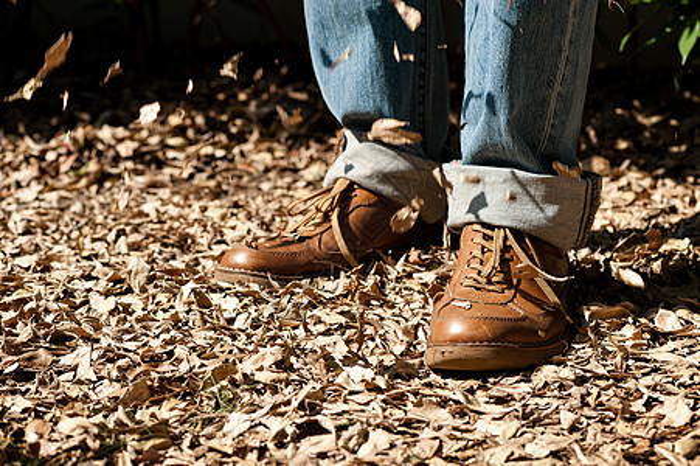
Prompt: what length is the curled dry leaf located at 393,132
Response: around 5 cm

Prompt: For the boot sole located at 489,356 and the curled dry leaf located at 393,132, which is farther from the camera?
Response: the curled dry leaf

